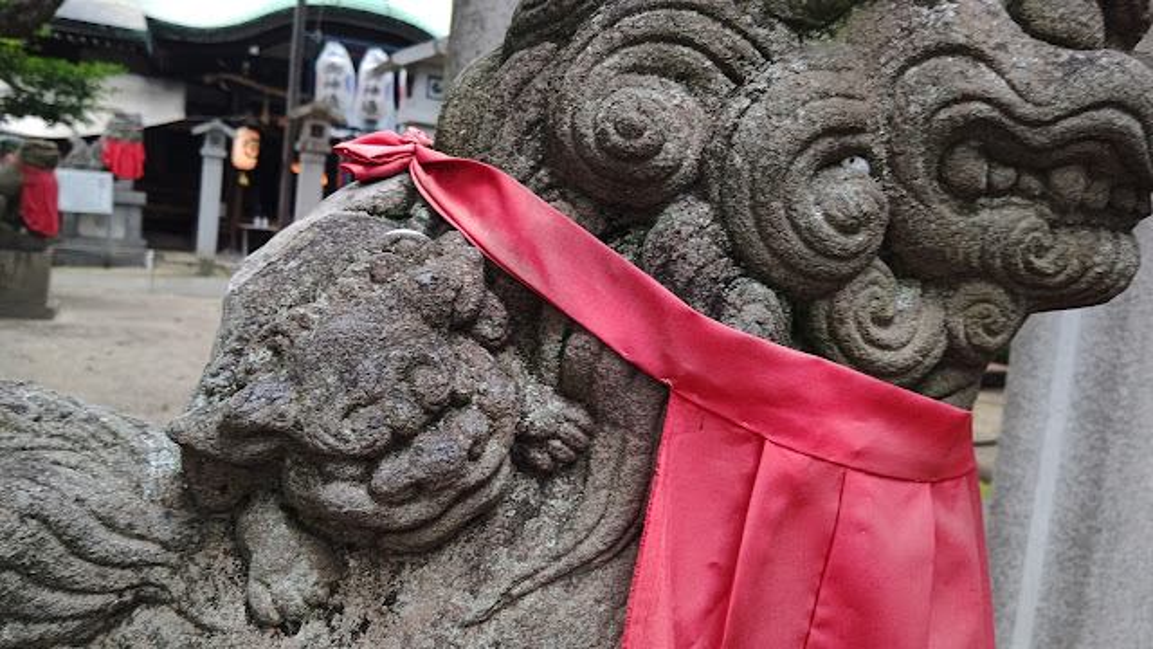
Let me know the depth of the red cloth knot at x=386, y=154. Answer in mm.
~897 millimeters.

what depth is the stone curl carving at x=800, y=179 at
Answer in mm.
~842 millimeters.

Could a parallel gripper set to 60 millimeters close around the stone curl carving at x=800, y=179? Write 1 for yes and 0 for no.
0

